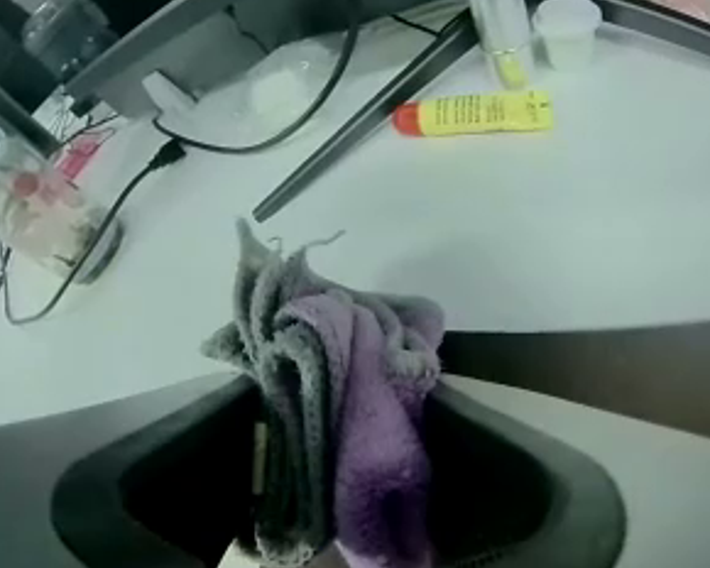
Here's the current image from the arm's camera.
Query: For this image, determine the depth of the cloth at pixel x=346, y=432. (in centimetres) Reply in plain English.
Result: The distance between the lens and the cloth at pixel x=346, y=432 is 9.6 centimetres.
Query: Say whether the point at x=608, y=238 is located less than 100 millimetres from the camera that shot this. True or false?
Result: False.
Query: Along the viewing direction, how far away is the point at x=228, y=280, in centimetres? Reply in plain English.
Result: The point at x=228, y=280 is at a depth of 21.0 centimetres.
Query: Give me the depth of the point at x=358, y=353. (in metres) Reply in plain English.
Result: The distance between the lens and the point at x=358, y=353 is 0.102 metres.
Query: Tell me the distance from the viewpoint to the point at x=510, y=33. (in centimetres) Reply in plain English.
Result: The point at x=510, y=33 appears at a camera distance of 14.1 centimetres.
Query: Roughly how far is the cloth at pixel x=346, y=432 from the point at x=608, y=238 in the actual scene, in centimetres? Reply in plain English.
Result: The vector from the cloth at pixel x=346, y=432 to the point at x=608, y=238 has a length of 11.3 centimetres.
